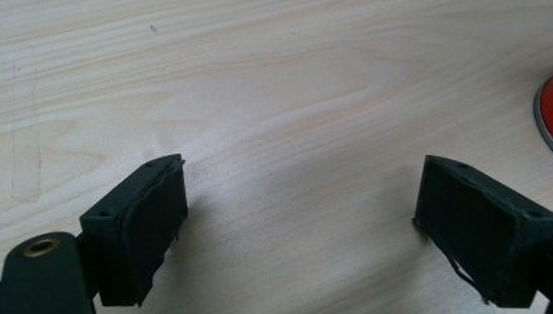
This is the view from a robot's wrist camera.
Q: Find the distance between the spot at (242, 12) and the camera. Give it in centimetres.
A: 15.4 centimetres
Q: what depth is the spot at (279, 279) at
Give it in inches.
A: 3.6 inches
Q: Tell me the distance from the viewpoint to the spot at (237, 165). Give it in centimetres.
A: 11.1 centimetres
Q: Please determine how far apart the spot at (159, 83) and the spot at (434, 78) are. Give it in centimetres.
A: 12.5 centimetres
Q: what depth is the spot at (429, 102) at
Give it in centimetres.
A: 12.5 centimetres
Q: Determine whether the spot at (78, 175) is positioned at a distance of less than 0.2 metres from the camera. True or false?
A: True
